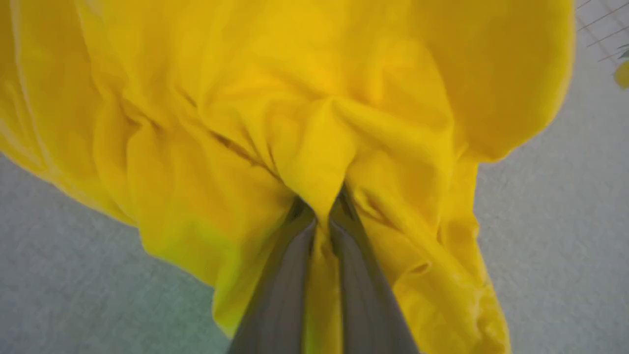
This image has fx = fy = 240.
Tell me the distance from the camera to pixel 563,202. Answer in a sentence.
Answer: I'd say 138 millimeters.
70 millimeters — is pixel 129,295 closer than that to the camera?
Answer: no
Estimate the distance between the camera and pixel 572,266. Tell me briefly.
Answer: Looks like 130 millimeters.
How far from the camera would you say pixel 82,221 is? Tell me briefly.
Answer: Roughly 96 millimeters from the viewpoint.
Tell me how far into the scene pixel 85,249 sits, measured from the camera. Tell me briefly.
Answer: Close to 94 millimeters.
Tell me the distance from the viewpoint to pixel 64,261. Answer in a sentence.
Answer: The depth is 92 millimeters.
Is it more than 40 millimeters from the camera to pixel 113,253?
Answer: yes
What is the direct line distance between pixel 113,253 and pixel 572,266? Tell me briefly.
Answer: Around 235 millimeters, point to point.
